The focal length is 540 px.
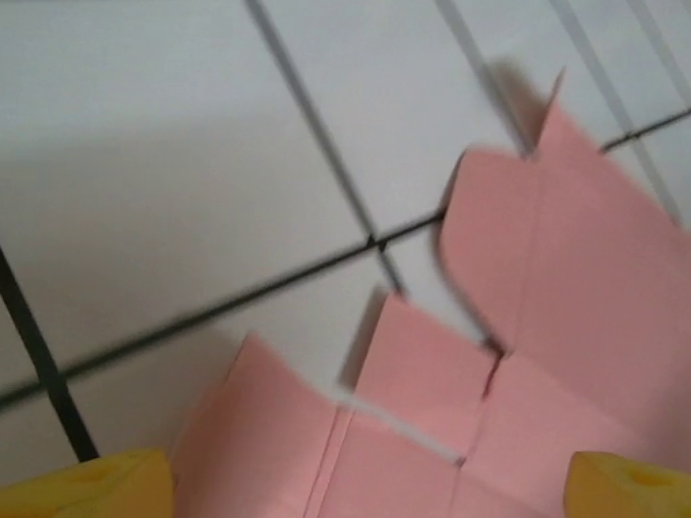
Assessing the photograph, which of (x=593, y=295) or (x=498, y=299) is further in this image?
(x=593, y=295)

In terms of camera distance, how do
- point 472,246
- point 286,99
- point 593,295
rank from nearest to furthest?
point 286,99, point 472,246, point 593,295

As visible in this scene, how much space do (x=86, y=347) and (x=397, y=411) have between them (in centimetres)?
8.7

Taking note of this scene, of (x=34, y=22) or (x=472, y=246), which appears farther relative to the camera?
(x=472, y=246)

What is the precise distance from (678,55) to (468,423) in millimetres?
342

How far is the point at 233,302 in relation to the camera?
0.145m

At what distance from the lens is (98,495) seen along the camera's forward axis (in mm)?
73

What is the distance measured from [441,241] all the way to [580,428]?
8.8cm

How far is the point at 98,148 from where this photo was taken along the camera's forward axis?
0.141 meters

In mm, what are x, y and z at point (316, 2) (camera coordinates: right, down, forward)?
(-11, -95, 202)

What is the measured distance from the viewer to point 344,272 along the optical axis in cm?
16.7

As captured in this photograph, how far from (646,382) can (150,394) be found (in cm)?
20.3

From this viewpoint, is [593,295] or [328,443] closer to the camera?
[328,443]

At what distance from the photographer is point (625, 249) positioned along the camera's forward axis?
25.2 centimetres

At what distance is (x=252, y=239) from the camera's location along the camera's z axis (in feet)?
0.507

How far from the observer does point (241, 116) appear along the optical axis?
16.8cm

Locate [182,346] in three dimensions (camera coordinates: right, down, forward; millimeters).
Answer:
(-41, 22, 135)

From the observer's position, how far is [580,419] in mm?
197

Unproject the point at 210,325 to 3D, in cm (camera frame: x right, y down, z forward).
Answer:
(-3.5, 1.7, 14.0)

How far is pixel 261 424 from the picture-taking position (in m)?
0.137

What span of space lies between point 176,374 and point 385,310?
2.64 inches

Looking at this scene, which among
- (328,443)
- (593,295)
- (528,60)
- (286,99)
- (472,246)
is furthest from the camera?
(528,60)

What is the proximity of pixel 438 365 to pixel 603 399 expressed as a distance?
0.272 feet
